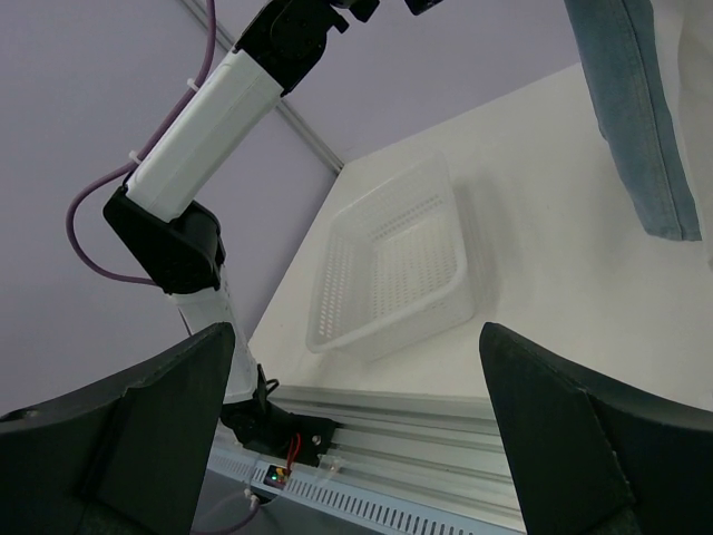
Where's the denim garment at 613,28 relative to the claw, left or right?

Right

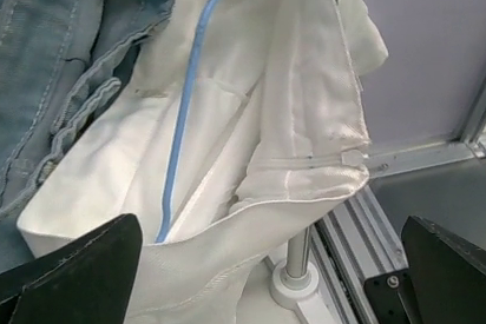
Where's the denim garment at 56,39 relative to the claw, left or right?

Left

